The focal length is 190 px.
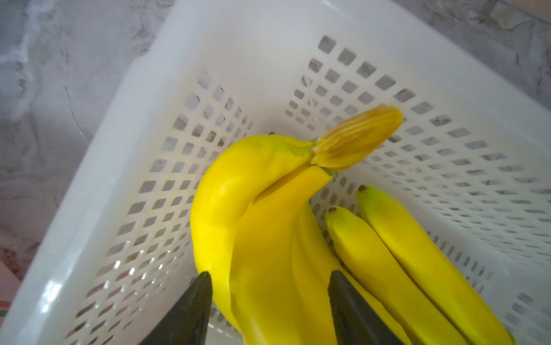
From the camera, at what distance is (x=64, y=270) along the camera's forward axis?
0.075 metres

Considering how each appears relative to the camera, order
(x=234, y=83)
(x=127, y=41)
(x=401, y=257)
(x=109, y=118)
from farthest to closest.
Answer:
(x=127, y=41), (x=401, y=257), (x=234, y=83), (x=109, y=118)

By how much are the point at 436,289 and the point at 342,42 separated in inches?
6.44

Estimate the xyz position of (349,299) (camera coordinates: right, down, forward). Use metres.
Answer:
(0.030, 0.045, 0.073)

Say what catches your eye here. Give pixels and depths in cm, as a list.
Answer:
- white perforated plastic basket [119,149]: 7.2 cm

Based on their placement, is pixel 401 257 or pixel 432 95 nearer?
pixel 432 95

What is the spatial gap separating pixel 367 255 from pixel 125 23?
0.259 metres

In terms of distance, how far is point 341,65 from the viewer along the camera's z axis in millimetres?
94

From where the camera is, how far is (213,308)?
7.09 inches

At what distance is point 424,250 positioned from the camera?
13.4cm

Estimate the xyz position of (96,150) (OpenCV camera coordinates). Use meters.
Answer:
(-0.065, -0.007, 0.071)

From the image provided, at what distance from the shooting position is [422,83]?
8.2cm

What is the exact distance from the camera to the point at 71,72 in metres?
0.167

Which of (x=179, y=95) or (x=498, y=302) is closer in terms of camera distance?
(x=179, y=95)

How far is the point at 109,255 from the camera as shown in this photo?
0.084 metres

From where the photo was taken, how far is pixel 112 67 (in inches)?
6.62

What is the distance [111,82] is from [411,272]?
27.9cm

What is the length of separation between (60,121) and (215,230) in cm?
18.4
